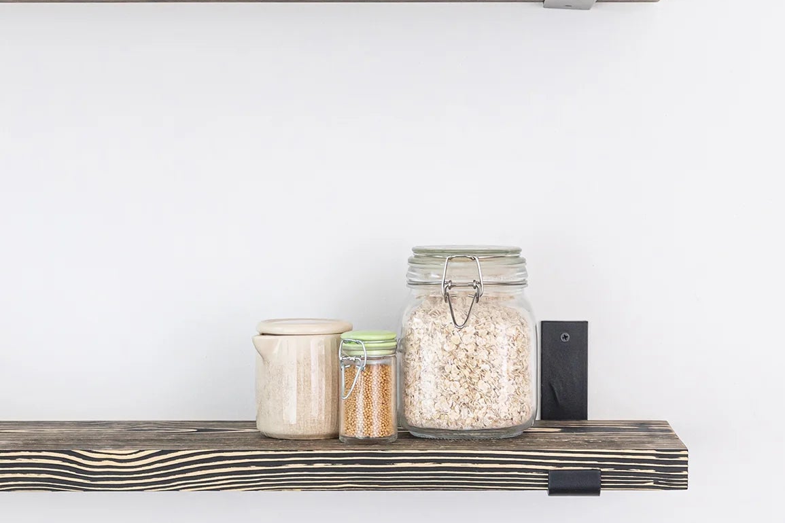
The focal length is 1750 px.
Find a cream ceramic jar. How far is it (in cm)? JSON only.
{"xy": [298, 377], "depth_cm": 146.7}
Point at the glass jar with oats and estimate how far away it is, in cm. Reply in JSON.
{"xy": [467, 343], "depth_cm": 145.2}
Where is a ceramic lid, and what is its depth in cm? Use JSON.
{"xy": [303, 327], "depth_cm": 148.1}
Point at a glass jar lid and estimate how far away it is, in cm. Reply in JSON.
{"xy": [466, 265], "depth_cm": 150.3}
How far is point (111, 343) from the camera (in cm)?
158.0
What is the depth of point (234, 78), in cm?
160.0
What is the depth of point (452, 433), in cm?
145.2
